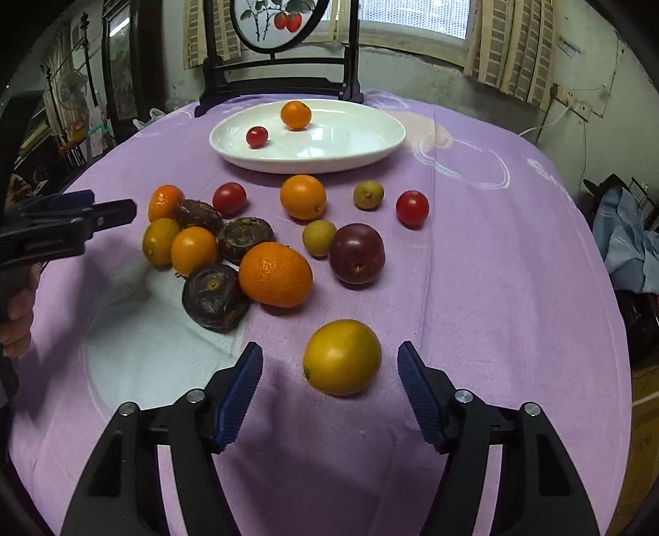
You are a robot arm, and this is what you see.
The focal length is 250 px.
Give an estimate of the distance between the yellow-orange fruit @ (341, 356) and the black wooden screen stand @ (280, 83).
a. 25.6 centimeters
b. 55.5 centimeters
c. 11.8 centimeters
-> b.
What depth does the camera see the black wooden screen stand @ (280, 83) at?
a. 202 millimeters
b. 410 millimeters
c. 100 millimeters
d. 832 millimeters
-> b.
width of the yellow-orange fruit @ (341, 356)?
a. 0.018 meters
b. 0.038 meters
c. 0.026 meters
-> b.
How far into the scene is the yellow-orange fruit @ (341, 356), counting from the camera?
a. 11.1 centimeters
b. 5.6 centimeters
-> a.
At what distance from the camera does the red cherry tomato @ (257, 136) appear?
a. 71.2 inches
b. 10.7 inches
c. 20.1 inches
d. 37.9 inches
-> b.
